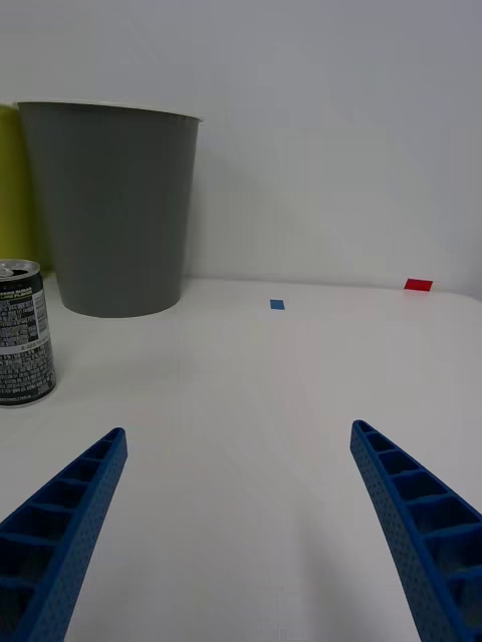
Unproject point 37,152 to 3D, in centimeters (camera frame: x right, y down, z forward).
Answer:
(-20.7, -17.9, 40.7)

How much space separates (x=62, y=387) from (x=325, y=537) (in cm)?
23.7

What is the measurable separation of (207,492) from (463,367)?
313mm

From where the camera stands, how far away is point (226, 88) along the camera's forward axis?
20.87 inches

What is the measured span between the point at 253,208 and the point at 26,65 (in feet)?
1.173

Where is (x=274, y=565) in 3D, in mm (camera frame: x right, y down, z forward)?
(19, 122, 198)

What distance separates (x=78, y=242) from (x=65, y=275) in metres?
0.054

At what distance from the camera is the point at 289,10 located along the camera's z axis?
0.490 metres

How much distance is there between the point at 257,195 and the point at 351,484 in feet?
1.491

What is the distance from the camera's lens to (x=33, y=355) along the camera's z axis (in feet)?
0.969

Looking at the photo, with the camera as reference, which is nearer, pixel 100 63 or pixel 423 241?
pixel 100 63

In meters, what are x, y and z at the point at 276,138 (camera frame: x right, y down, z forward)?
(0.056, -0.263, 0.558)

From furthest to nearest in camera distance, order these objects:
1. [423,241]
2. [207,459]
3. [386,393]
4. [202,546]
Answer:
[423,241], [386,393], [207,459], [202,546]

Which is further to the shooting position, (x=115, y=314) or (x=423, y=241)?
(x=423, y=241)

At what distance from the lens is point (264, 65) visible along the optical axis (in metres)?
0.517

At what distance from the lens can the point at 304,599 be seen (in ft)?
0.598

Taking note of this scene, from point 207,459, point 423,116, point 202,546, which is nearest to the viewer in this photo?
point 202,546

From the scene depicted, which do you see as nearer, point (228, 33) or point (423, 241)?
point (228, 33)

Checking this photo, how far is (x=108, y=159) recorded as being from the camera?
395 mm

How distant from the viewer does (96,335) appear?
1.414 ft

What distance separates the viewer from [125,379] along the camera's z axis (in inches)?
13.81

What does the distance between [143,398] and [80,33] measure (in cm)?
48.7

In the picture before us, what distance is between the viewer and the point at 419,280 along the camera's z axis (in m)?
0.652
